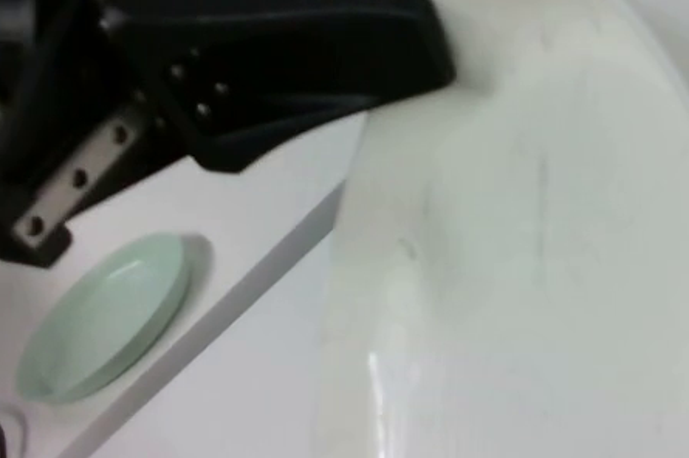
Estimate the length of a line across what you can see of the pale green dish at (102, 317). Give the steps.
True size ≈ 16.6 cm
Edges: (29, 398), (185, 243)
Apparent size = √((185 − 29)² + (398 − 243)²) = 220 px
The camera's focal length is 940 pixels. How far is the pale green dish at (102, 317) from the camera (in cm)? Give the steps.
Distance from the camera = focal length × true size / apparent size = 940 × 16.6 / 220 = 70.9 cm
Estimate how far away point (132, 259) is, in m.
0.786
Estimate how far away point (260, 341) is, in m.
0.628
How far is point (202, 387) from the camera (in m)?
0.632
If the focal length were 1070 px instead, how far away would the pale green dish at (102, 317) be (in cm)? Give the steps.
Distance from the camera = focal length × true size / apparent size = 1070 × 16.6 / 220 = 80.7 cm
